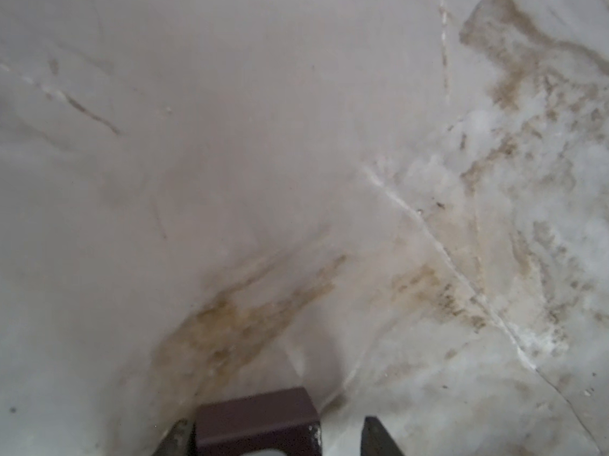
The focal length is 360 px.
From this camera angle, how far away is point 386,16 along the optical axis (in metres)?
0.09

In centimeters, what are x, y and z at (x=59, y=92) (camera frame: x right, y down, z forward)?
(-5.2, -2.7, 7.4)

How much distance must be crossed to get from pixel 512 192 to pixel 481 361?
4.9 centimetres

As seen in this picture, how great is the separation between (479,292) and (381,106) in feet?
0.19

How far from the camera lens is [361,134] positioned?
0.311ft

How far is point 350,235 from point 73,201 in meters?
0.07

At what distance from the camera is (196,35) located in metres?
0.08

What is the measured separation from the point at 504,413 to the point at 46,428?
5.10 inches

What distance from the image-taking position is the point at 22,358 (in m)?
0.08

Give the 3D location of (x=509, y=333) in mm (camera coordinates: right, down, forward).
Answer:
(62, 30, 116)

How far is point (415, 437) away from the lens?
0.11 m

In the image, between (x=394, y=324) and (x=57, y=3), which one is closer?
(x=57, y=3)

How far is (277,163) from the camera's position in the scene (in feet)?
0.29

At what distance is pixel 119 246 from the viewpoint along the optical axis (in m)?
0.08

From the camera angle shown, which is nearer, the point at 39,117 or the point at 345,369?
the point at 39,117

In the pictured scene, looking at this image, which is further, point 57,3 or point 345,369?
point 345,369

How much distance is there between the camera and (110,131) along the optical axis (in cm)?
7.8

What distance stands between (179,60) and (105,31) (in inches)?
0.62

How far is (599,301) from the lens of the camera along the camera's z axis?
125 mm

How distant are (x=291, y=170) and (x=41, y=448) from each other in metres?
0.09

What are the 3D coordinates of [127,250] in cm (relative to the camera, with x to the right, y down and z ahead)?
(-4.1, 0.5, 8.1)
